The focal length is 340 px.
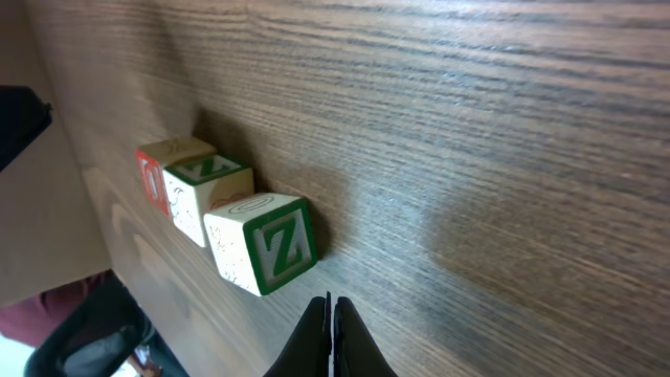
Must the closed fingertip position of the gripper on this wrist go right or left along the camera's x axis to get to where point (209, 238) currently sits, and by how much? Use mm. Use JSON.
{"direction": "left", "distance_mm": 49}

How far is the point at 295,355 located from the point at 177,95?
169 mm

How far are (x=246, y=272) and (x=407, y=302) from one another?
0.06m

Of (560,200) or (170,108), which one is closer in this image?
(560,200)

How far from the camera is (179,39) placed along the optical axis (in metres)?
0.17

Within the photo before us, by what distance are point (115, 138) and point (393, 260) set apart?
0.30 meters

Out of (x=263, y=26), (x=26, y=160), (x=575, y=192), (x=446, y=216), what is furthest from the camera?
(x=26, y=160)

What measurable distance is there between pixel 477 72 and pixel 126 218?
1.352ft

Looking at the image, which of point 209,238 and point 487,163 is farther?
point 209,238

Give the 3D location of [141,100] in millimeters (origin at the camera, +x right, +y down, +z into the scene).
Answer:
(-128, -59, 227)

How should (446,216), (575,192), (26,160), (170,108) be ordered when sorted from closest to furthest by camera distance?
(575,192), (446,216), (170,108), (26,160)

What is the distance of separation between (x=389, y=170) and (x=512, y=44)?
0.04 meters

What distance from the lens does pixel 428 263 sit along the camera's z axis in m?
0.10

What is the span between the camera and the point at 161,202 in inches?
6.65

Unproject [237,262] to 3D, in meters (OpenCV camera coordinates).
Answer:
(-0.035, 0.028, 0.127)

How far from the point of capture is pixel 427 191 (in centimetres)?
9.5

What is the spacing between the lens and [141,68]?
0.21m

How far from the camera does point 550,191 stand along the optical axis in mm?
73

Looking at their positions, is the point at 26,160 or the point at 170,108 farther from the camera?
the point at 26,160

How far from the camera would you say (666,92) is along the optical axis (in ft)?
0.18

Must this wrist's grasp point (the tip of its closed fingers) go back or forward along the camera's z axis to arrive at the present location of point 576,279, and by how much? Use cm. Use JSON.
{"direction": "back", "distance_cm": 2.0}

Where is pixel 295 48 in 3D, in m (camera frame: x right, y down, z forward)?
(-0.012, -0.046, 0.112)

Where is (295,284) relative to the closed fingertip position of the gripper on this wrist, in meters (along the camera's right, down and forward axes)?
(-0.017, 0.011, 0.068)

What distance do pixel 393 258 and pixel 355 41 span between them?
0.07 m

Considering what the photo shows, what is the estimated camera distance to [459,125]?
8.2 cm

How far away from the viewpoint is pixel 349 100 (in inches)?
4.08

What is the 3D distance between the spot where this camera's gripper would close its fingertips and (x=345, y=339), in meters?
0.03
